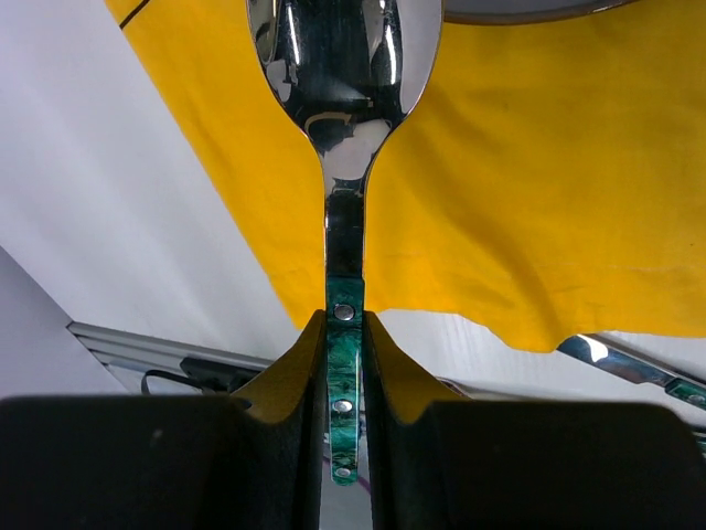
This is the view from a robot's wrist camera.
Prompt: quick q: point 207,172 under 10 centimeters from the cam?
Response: no

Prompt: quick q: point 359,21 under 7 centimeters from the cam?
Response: no

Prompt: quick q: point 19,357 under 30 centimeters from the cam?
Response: no

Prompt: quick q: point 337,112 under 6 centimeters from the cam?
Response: no

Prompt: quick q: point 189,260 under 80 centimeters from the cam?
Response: yes

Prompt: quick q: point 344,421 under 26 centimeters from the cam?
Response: yes

